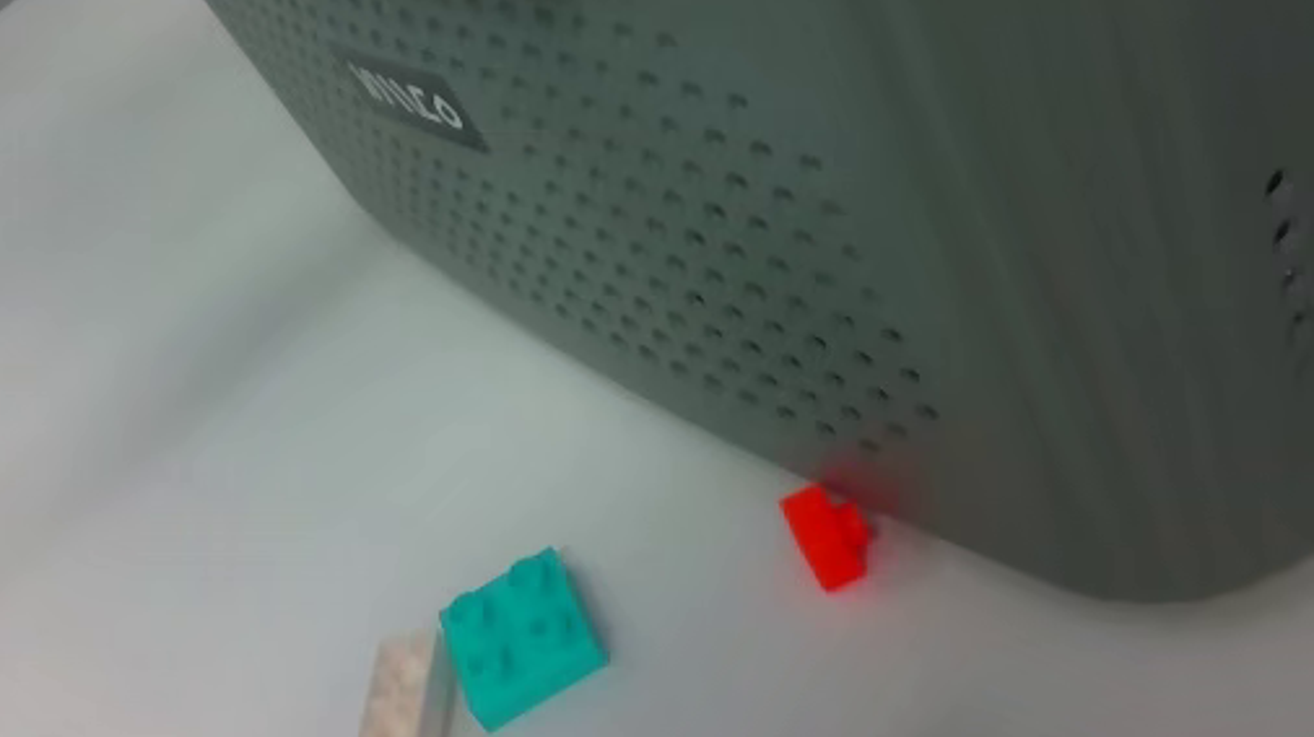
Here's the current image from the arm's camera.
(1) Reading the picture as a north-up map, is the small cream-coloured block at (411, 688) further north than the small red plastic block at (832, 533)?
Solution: no
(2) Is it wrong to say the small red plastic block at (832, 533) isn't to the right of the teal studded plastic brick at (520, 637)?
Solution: yes
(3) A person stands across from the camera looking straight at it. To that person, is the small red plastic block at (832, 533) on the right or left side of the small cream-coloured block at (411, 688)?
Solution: left
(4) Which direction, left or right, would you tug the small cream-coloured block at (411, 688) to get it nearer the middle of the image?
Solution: right
